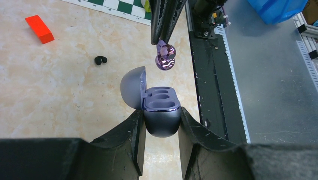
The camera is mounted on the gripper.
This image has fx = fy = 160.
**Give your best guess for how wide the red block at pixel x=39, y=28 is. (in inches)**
Approximately 1.0 inches

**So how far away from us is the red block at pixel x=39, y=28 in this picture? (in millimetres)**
Approximately 320 millimetres

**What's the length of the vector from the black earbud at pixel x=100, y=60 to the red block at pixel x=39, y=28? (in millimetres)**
Approximately 129 millimetres

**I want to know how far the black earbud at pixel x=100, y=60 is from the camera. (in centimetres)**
Approximately 35.5 centimetres

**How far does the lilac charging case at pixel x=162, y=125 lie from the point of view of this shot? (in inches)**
Approximately 4.3 inches

